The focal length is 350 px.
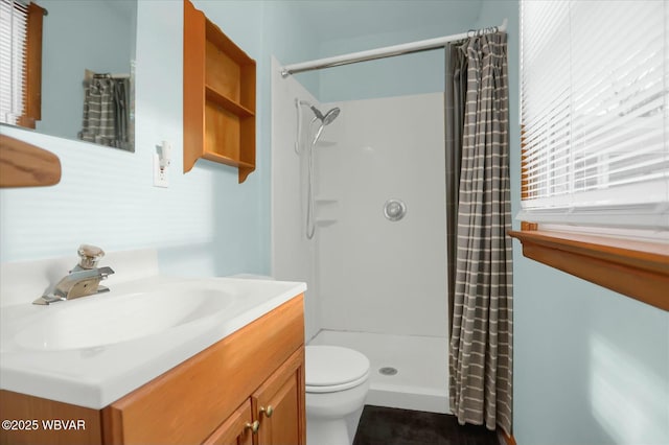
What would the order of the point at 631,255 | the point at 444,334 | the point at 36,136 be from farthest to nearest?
1. the point at 444,334
2. the point at 36,136
3. the point at 631,255

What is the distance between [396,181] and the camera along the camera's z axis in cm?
276

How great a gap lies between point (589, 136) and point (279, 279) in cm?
159

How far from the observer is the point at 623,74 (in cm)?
64

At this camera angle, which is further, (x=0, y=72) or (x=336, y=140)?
(x=336, y=140)

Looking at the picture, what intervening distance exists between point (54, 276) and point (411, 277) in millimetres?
2295

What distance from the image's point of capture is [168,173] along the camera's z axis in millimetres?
1266

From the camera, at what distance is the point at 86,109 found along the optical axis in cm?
96

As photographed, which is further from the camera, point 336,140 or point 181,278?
point 336,140

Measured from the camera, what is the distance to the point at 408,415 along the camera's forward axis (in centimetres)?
183

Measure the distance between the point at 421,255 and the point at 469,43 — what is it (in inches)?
59.5

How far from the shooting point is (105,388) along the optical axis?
1.37 feet

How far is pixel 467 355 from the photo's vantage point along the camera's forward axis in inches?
65.5

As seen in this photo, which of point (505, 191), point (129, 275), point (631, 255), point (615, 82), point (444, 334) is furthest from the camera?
point (444, 334)

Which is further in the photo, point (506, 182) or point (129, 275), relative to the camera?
point (506, 182)

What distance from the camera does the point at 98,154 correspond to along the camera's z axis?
1.00 metres

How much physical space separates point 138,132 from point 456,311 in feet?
5.05

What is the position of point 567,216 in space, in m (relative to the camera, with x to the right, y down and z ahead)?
(0.59, -0.01, 0.89)

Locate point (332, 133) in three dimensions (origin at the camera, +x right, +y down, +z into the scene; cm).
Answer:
(-1, -73, 287)

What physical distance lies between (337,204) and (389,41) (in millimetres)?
1371

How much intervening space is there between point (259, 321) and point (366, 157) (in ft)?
7.26

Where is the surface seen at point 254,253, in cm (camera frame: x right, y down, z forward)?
(-42, 16, 185)

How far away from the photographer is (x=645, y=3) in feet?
1.92
